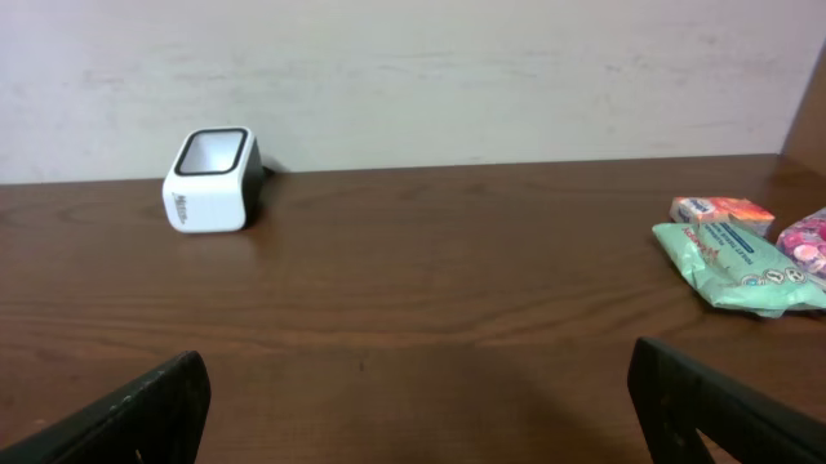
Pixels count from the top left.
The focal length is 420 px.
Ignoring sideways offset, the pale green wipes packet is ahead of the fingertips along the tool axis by 207 mm.
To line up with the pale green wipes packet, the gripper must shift right.
